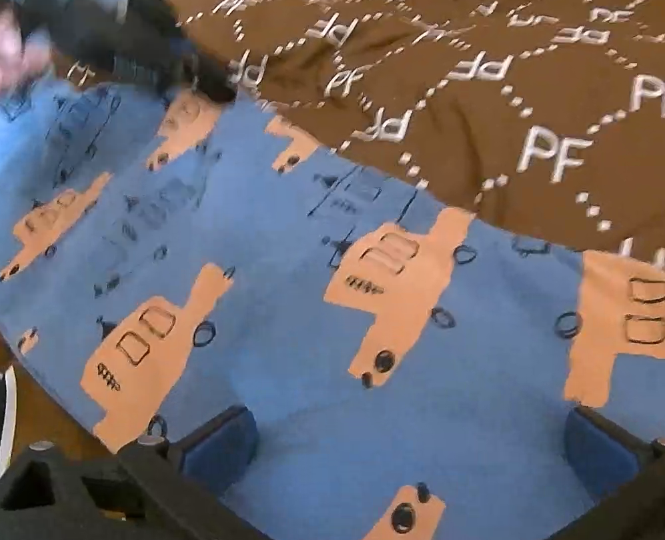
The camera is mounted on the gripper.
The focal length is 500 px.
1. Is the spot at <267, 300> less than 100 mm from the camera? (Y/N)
N.
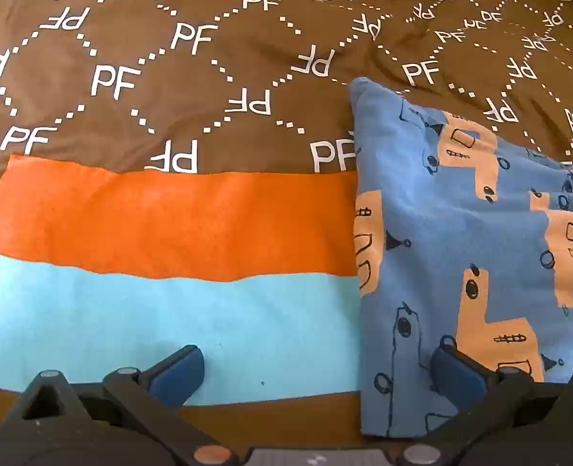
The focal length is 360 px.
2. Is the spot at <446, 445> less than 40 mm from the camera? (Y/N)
N.
